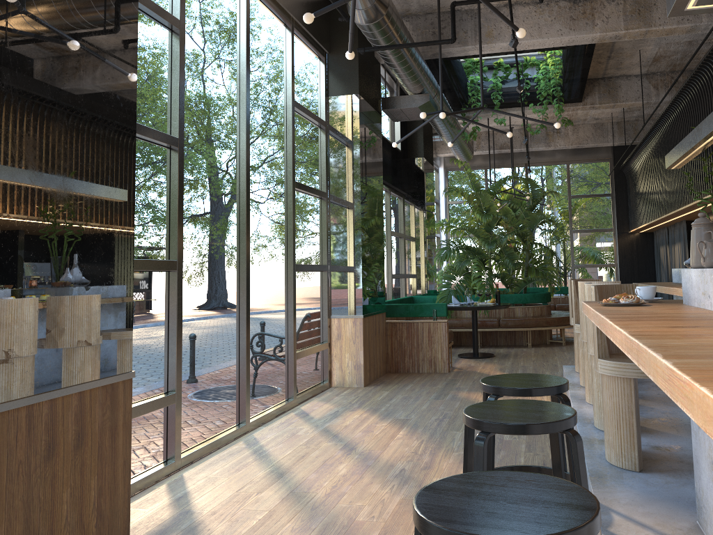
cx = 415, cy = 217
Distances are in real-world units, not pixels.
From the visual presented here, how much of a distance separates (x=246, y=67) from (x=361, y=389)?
11.5 ft

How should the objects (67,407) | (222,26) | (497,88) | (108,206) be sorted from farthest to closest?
(497,88) > (222,26) > (108,206) > (67,407)

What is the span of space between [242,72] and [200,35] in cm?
61

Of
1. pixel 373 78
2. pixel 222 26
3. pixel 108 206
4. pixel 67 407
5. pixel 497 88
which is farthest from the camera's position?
pixel 497 88

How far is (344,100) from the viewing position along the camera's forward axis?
7.07 meters

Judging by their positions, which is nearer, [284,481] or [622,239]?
[284,481]

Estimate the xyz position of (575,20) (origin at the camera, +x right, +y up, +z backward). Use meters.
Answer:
(1.90, 2.35, -7.36)

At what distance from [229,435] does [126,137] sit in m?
2.57

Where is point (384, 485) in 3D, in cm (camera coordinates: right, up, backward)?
(-18, -154, -357)

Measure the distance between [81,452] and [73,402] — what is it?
224 mm

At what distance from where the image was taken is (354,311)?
684 cm

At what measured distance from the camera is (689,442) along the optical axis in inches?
148

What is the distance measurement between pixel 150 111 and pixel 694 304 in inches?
131

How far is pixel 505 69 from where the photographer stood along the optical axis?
1099 cm

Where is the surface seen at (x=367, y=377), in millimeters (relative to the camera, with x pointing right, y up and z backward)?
(-534, -1779, -6883)

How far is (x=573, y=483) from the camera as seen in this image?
1473 mm

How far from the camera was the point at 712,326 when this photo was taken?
5.32 ft

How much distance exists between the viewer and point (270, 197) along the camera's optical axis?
563 centimetres

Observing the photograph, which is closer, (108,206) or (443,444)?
(108,206)

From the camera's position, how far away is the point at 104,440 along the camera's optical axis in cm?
277

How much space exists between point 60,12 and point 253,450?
3.09m

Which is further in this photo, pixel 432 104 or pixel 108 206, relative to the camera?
pixel 432 104

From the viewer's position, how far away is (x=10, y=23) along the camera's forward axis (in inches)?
93.1
